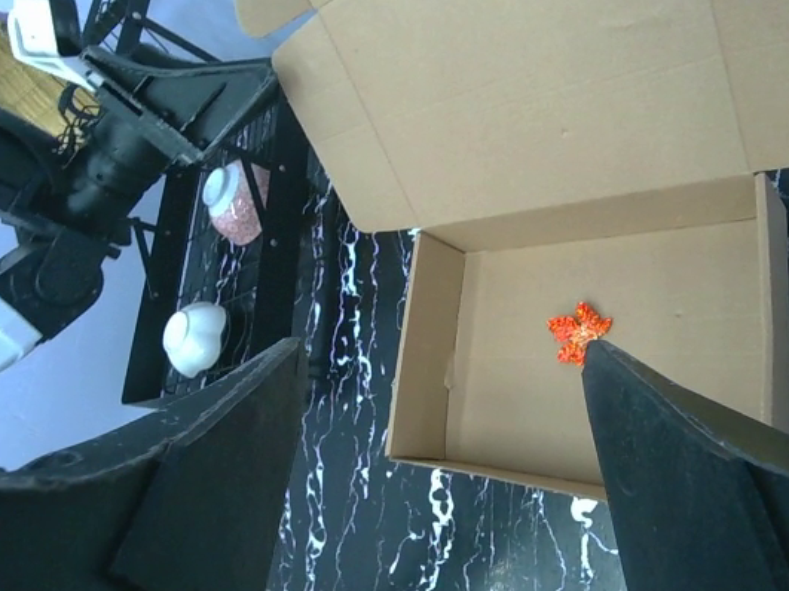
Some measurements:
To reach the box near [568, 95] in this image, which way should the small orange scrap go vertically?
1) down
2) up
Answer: 2
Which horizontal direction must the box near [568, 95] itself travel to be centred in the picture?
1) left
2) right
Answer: 1
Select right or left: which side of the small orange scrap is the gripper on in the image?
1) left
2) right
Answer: 1
